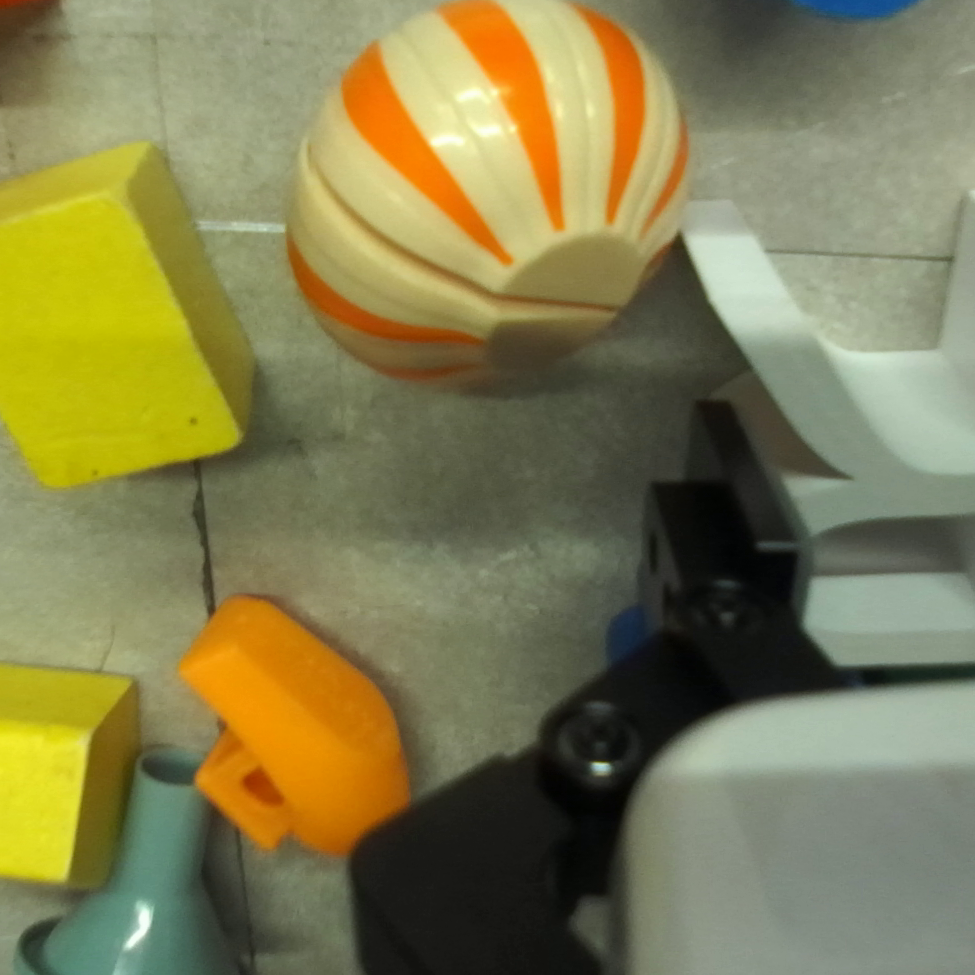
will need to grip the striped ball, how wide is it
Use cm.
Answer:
4.5 centimetres
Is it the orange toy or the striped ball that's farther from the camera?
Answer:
the orange toy
